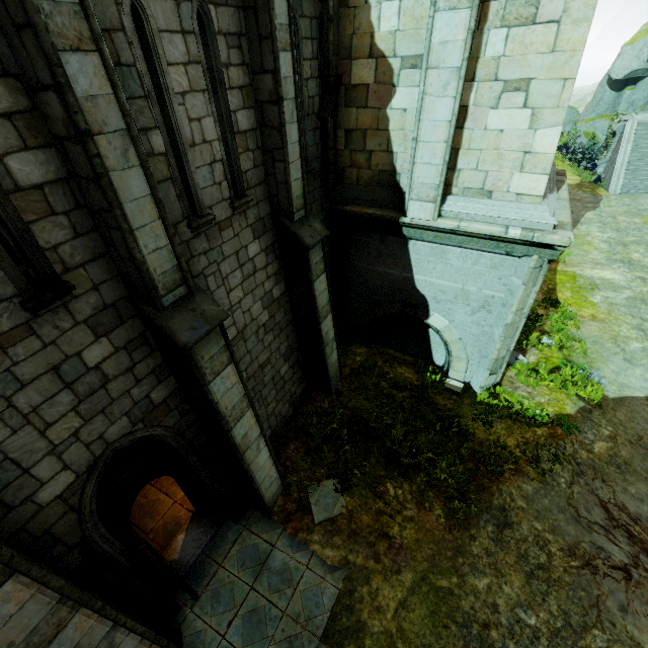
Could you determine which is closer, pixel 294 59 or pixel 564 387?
pixel 294 59

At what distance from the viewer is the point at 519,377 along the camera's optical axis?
31.5ft

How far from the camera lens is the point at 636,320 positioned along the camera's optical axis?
11.6 metres

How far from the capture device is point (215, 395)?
5129 mm

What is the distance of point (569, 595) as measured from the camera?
20.2 ft

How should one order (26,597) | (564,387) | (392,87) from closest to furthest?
(26,597), (392,87), (564,387)

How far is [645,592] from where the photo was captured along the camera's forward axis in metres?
6.14

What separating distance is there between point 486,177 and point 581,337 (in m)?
7.88

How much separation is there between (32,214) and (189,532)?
6.79m

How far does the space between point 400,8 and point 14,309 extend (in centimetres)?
778

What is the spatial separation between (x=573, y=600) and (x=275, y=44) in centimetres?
1086

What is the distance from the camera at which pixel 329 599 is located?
6.25 meters

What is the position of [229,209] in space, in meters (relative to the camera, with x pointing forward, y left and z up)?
(5.50, 1.61, 1.95)

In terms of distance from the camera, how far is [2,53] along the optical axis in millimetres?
2748

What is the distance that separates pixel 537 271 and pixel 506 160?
2.40 metres

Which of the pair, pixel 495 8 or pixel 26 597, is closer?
pixel 26 597

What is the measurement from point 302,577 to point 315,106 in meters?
9.73

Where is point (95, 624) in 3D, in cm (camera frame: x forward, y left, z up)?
(405, 285, -375)

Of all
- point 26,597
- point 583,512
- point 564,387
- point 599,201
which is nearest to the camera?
point 26,597

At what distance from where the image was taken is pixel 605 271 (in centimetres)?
1427

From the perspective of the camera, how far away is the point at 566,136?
114ft

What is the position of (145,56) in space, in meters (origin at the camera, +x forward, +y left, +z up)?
(3.89, 2.15, 3.22)

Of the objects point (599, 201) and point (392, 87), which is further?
point (599, 201)
